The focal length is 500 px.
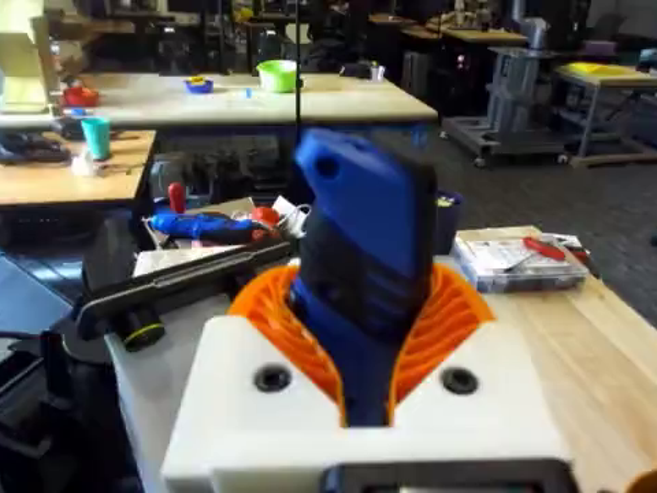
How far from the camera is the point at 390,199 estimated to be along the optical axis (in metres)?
0.107

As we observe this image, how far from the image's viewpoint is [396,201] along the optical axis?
0.351 feet

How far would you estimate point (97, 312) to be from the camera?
251 millimetres

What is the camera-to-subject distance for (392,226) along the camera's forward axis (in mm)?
109
